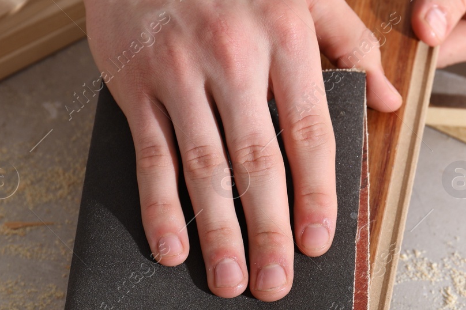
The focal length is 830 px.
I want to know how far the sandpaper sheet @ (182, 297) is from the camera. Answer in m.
0.324 m, roughly.
